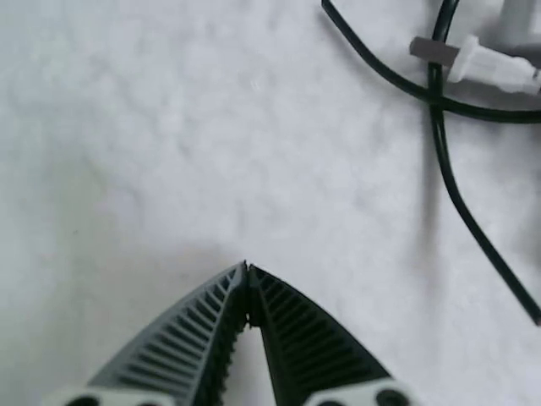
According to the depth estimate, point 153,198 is 153 millimetres from the camera.
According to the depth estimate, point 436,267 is 133 millimetres from the camera.
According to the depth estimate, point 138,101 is 161 millimetres from the camera.
